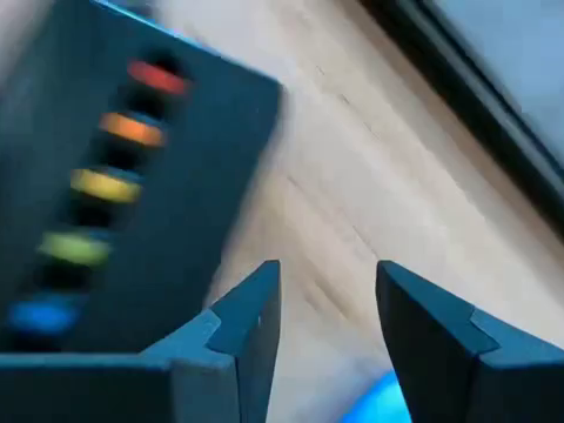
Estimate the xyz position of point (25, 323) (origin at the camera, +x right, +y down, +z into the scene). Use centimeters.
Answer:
(-7.8, 3.4, 11.7)

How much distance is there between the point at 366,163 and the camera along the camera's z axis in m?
0.193

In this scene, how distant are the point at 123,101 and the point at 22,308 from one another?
7.4cm

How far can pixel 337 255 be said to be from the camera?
0.598 feet

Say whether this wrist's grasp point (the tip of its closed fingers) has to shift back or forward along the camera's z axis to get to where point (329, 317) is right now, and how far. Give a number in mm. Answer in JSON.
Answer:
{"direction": "forward", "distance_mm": 67}

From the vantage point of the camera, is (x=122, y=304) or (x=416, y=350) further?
(x=122, y=304)

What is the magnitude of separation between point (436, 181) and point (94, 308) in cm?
16.6

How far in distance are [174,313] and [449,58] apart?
0.578 ft

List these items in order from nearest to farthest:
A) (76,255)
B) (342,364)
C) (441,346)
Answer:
1. (441,346)
2. (76,255)
3. (342,364)

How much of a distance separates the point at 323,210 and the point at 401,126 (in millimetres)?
63

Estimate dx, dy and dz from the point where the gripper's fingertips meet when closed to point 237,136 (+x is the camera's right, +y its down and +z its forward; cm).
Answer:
(-3.1, -4.6, 3.1)

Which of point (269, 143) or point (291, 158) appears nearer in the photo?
point (269, 143)

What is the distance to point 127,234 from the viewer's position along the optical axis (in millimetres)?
127

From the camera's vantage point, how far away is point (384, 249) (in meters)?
0.187

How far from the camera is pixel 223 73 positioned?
5.59 inches

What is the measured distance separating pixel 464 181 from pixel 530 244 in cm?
5.0

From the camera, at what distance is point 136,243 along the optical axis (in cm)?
12.7

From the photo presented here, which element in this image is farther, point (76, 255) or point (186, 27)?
point (186, 27)

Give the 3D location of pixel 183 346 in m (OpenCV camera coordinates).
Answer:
(-0.016, 0.021, 0.061)

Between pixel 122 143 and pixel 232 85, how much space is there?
44mm

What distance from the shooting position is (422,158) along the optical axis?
19.8cm

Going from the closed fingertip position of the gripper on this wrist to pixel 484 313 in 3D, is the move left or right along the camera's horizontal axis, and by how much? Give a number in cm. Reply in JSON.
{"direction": "right", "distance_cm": 2.4}

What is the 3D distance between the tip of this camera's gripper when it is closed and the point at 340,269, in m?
0.074

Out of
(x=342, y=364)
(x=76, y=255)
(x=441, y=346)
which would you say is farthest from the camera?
(x=342, y=364)

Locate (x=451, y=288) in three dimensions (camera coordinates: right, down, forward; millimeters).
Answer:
(86, 39, 189)

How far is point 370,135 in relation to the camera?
0.640 feet

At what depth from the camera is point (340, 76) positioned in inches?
7.74
